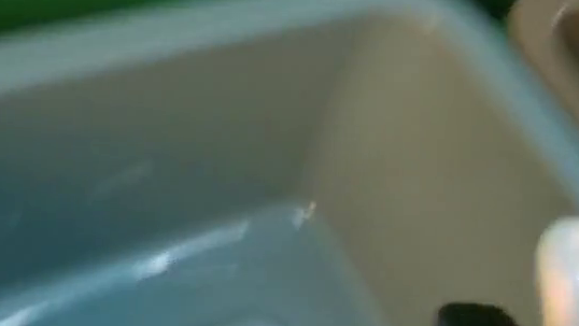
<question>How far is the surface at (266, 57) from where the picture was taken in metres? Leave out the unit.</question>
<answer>0.263</answer>
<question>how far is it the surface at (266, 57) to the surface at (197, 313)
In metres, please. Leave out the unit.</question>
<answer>0.084</answer>
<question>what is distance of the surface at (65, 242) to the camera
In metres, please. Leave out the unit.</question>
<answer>0.283</answer>
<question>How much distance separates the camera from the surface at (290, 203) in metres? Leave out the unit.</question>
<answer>0.321</answer>
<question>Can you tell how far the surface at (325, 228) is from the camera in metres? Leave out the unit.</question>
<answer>0.320</answer>
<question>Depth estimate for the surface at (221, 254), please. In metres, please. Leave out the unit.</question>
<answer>0.307</answer>
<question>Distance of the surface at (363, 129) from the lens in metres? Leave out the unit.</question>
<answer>0.292</answer>
